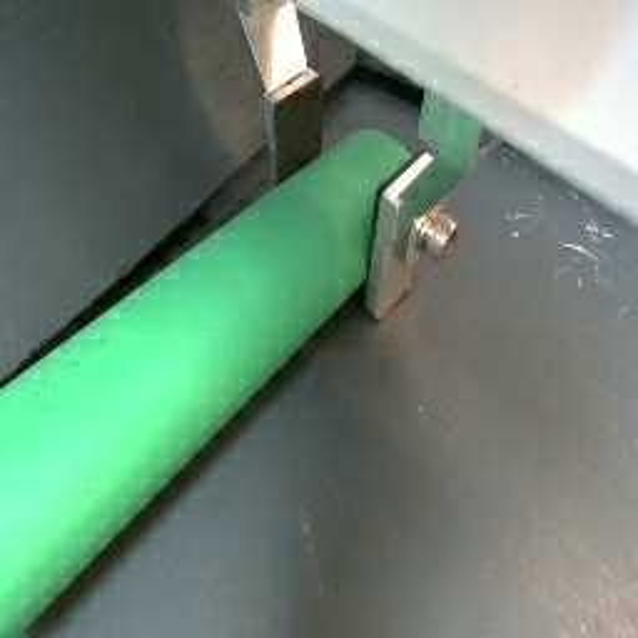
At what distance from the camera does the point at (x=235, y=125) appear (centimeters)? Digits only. 16.9
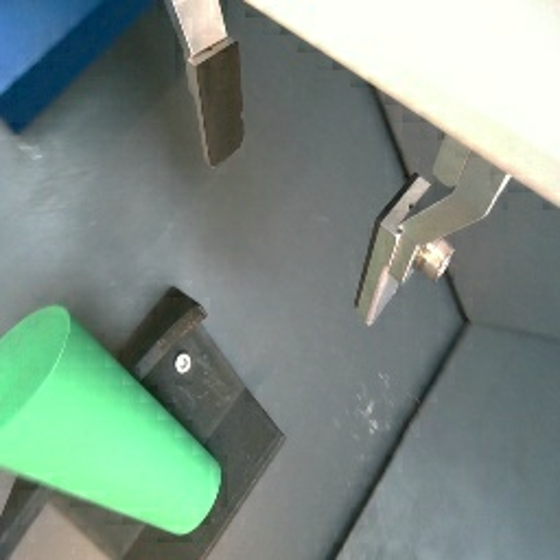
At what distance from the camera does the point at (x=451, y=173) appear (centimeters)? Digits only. 9.7
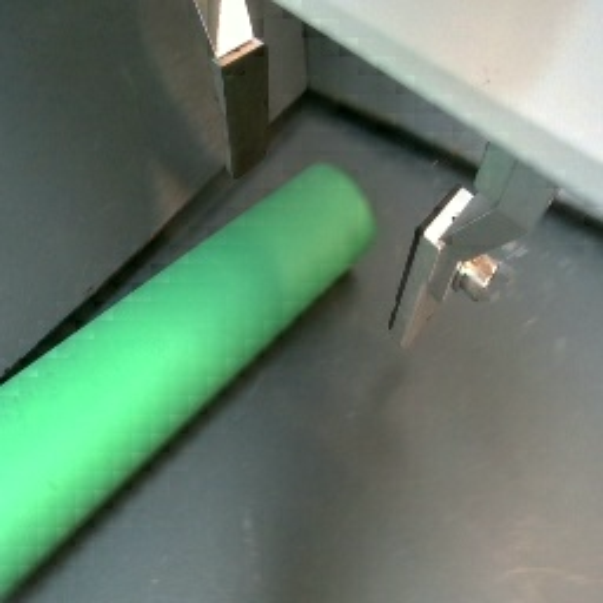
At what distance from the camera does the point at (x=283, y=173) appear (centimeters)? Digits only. 20.1
